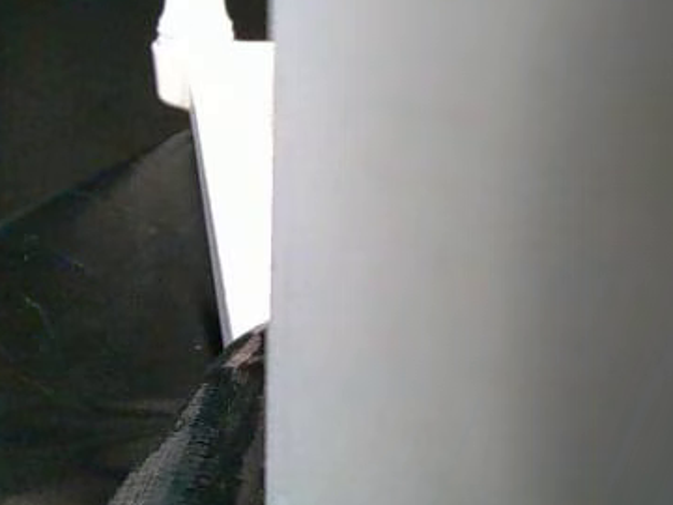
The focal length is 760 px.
Q1. How far off is the surface at column 666, row 418 from whoever took this picture? (in meters)
A1. 0.044 m.

Q2. Tell me which of the surface at column 526, row 281 and the surface at column 232, row 371 sits nearer to the lens.
A2. The surface at column 526, row 281.

Q3. Say the depth of the surface at column 473, row 62. (in meters)
A3. 0.043 m.

Q4. What's the z-distance of the surface at column 466, row 77 from the camera? (in meters)
A4. 0.044 m.

